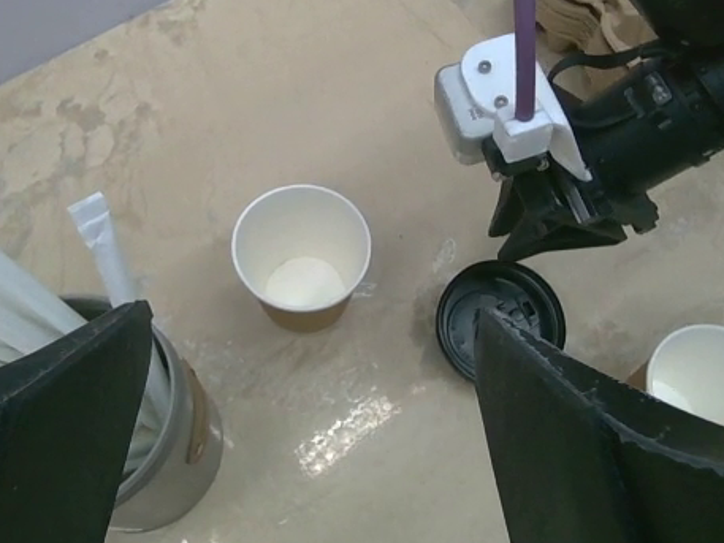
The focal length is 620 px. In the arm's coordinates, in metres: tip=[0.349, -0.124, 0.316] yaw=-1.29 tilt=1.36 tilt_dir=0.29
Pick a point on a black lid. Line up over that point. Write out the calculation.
Black lid: pixel (507, 287)
Spot straight below the gripper: (330, 478)
Gap right in the image: about 0.130 m
Gap up in the image: about 0.130 m
Image right, in the arm's axes = (cos(yaw), sin(yaw)) = (cos(-1.29), sin(-1.29)) = (0.277, -0.961)
Image up, in the arm's axes = (-sin(yaw), cos(yaw)) = (0.961, 0.277)
Move = gap right * image right + gap up * image up = 0.130 * (0.277, -0.961) + 0.130 * (0.961, 0.277) = (0.161, -0.089) m
Goal = tip + move = (0.349, -0.124) + (0.161, -0.089) = (0.510, -0.213) m
Distance to move = sqrt(0.161^2 + (-0.089)^2) = 0.184 m
Already lined up (within 0.02 m)? 0.184 >= 0.02, so no
